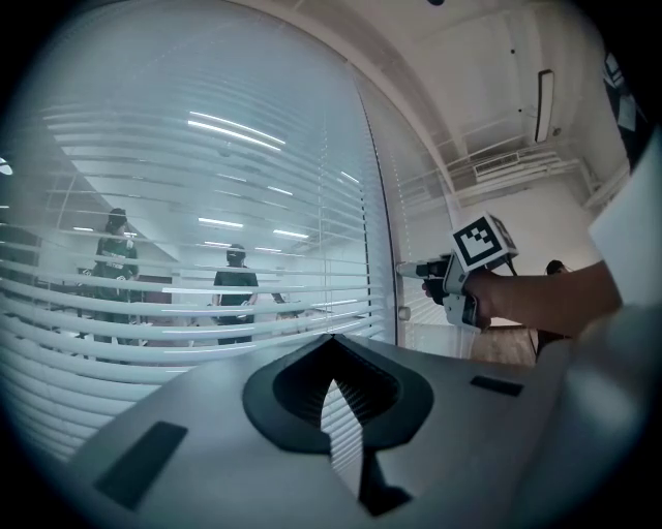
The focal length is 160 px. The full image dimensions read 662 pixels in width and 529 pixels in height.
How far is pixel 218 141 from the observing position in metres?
0.129

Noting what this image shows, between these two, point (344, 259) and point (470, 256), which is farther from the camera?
point (344, 259)

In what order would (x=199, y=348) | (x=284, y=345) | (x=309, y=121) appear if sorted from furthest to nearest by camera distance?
(x=309, y=121)
(x=284, y=345)
(x=199, y=348)

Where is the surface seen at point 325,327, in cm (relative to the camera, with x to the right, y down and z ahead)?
(-0.9, 8.6, 19.6)

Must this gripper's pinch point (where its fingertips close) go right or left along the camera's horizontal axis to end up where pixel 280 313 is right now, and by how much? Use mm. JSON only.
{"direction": "left", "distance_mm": 67}

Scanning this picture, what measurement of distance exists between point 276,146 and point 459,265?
29.3 centimetres

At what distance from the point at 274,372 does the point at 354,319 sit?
0.185m

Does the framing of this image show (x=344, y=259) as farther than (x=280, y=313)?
Yes

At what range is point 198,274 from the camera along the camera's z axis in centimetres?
11.6

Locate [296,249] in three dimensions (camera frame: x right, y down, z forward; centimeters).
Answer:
(-4.4, -1.5, 18.9)

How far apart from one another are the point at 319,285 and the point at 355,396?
13.8cm

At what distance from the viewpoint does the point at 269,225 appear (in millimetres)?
169

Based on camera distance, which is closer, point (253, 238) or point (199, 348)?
point (199, 348)

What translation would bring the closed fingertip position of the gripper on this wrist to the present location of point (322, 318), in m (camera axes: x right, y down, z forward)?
(-0.021, 0.022, 0.087)

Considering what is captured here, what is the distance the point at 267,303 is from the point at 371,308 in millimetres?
176

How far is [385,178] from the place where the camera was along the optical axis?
14.50 inches

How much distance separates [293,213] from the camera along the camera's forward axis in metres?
0.190

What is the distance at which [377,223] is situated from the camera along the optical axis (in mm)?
305

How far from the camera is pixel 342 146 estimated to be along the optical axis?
277mm

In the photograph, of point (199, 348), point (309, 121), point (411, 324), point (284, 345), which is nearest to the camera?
point (199, 348)

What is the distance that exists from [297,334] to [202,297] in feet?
0.350

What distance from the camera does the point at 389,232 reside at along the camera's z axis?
329mm

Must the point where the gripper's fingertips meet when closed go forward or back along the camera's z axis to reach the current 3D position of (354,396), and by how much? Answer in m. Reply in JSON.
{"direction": "back", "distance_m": 0.031}

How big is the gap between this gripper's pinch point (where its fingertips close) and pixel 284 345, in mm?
83

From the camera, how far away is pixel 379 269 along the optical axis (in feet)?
0.939

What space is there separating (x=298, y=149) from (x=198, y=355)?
0.918ft

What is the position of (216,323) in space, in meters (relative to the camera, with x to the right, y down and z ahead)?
(-0.107, 0.058, 0.120)
